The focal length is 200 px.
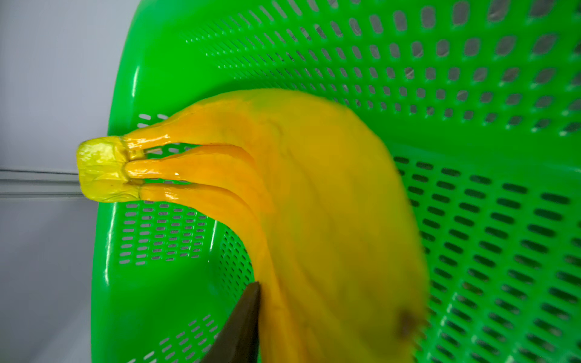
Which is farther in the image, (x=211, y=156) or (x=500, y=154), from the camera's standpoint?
(x=211, y=156)

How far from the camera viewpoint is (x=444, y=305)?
0.333ft

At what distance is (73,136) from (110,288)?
0.210 metres

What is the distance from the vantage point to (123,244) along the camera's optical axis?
18.3 cm

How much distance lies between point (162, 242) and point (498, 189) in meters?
0.251

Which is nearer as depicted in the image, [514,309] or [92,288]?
[514,309]

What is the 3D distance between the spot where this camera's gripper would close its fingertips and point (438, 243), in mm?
78

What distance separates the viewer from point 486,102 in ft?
0.255

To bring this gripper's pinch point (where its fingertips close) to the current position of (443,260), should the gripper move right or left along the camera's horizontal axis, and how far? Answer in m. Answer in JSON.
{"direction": "right", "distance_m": 0.077}

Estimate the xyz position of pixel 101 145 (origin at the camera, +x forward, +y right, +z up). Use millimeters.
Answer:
(137, -129, 21)

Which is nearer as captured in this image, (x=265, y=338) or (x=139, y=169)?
(x=265, y=338)

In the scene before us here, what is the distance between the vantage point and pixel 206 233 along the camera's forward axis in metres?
0.221

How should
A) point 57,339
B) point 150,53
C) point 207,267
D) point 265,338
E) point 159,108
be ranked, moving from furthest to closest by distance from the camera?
point 57,339
point 207,267
point 159,108
point 150,53
point 265,338

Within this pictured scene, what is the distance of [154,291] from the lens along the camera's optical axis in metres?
0.207

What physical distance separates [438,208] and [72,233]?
521 millimetres

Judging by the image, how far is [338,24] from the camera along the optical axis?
7.9cm

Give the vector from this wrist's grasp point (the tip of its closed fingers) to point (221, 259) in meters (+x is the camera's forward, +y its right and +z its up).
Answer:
(0.123, -0.077, -0.030)

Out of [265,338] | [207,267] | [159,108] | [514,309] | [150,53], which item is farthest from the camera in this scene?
[207,267]

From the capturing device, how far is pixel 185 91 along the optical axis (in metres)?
0.164

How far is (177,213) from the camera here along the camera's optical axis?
0.654 ft

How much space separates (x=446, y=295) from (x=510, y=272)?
0.028 metres

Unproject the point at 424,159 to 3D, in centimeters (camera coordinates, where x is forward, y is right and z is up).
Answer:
(10.9, 7.1, 1.0)

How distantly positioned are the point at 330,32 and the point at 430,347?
150mm

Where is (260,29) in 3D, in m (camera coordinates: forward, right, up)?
(0.098, -0.015, 0.068)

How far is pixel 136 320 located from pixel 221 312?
75 mm

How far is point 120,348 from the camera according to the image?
172 millimetres

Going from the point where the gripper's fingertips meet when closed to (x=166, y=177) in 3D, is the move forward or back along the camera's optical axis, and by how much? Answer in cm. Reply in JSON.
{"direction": "forward", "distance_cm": 4.8}
